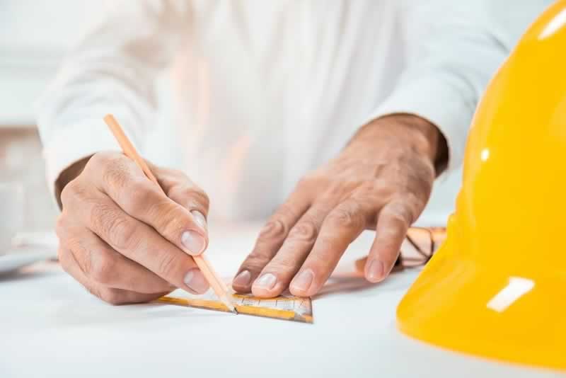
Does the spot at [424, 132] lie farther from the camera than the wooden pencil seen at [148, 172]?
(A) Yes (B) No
(A)
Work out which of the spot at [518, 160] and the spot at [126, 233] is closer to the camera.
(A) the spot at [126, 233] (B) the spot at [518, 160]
(B)
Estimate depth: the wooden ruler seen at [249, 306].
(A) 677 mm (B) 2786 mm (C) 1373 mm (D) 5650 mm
(A)
